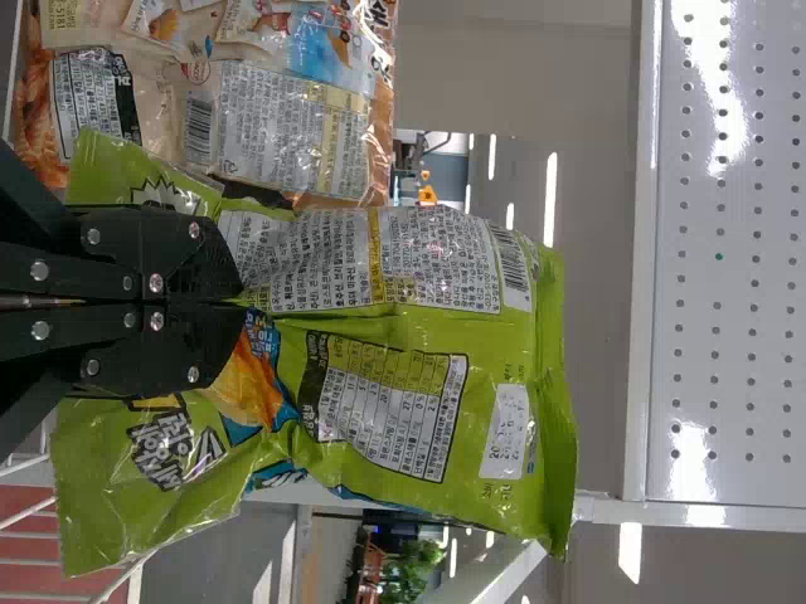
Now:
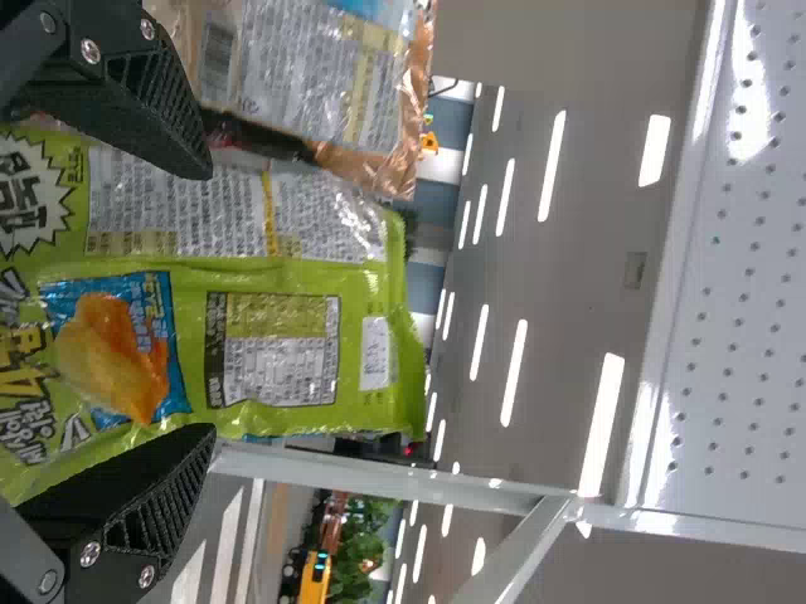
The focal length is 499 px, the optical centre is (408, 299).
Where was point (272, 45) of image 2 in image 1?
[246, 113]
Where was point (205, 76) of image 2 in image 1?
[190, 144]
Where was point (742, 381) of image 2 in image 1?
[731, 363]
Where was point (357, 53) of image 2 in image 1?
[322, 113]
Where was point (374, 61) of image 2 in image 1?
[339, 118]
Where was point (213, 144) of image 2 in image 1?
hidden
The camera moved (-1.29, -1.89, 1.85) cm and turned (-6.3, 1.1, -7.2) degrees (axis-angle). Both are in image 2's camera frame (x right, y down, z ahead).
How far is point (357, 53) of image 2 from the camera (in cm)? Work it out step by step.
Match in image 1: (322, 113)
Lens distortion: small
Corrected for the turn = (322, 113) rotated by (6.3, -1.1, 7.2) degrees = (336, 36)
Disparity in x = 336 - 357 = -21 px
Pixels from centre = 336 - 408 = -72 px
Depth = (focal length * move right - pixels from centre * move ahead) / disparity = (499 * (-1.29) - (-72) * 1.85) / (-21) = (-643.71 - (-133.2)) / (-21) = -510.51 / (-21) = 24.3 cm
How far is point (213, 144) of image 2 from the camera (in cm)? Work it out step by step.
Match in image 1: hidden, so can't triangulate
Depth by eye: about 26.8 cm
